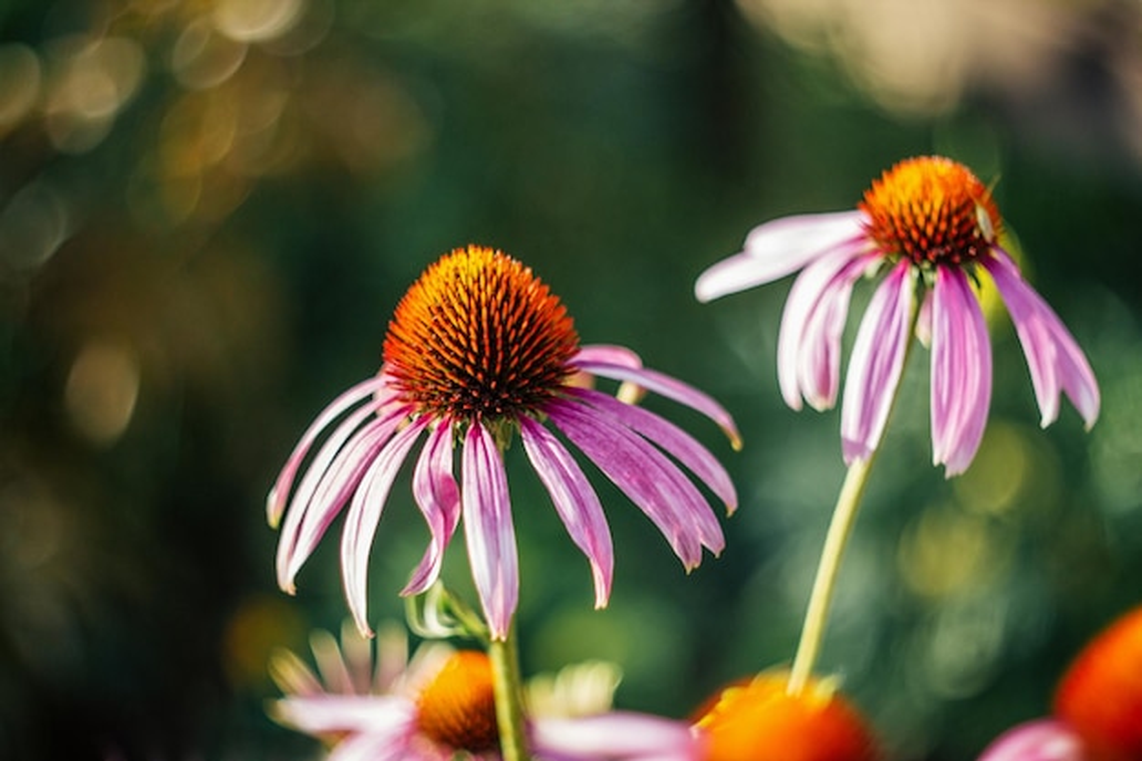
What's the pink coneflower seen at (x=480, y=404)'s width, in millimetres? Leave out the unit. 79
Give me the width of the spiny orange disk florets seen at (x=480, y=338), please. [millimetres] Leave out the unit. 32
In three-dimensional space, how far apart are the green flower stem seen at (x=838, y=542) and the pink coneflower seen at (x=480, y=404), in millimetres? Leave out the unit. 71
Not the length, the width: how wide is the drooping pink petal seen at (x=489, y=530), in millimetres? Leave out the unit. 8
longest dimension the drooping pink petal seen at (x=489, y=530)
[millimetres] Leave out the unit. 35
